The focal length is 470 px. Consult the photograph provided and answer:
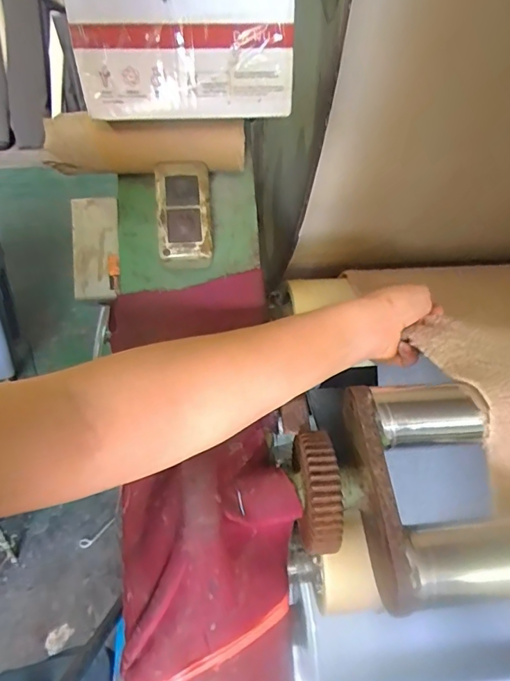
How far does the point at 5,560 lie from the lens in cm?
158.8

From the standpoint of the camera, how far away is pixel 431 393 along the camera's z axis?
372 millimetres

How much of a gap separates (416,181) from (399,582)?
1.336 ft

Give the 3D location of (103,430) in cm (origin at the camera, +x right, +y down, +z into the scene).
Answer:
(-8.9, 5.3, 27.5)

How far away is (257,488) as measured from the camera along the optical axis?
0.317 meters

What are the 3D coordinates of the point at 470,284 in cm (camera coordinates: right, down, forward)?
(29.4, -7.7, 63.8)

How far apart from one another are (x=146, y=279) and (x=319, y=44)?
295 mm

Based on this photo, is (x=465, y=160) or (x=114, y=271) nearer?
(x=114, y=271)

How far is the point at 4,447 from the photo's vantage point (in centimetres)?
23.6

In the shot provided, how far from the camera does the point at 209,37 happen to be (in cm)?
30.5

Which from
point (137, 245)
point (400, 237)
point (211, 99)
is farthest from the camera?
point (400, 237)

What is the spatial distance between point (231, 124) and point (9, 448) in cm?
26.3

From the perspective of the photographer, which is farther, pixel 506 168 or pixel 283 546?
pixel 506 168

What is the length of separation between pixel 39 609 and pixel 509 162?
173.1cm

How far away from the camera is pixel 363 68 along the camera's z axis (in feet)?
1.280

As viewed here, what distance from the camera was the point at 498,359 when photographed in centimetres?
38.9

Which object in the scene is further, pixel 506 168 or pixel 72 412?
pixel 506 168

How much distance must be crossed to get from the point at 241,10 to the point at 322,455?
304mm

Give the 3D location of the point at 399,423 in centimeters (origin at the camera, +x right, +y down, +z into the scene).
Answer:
(10.9, 6.2, 35.6)

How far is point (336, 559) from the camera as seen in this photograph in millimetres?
724

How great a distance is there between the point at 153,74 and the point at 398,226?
0.369 m

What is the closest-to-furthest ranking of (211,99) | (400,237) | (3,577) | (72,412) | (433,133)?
1. (72,412)
2. (211,99)
3. (433,133)
4. (400,237)
5. (3,577)

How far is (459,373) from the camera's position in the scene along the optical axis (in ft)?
1.256
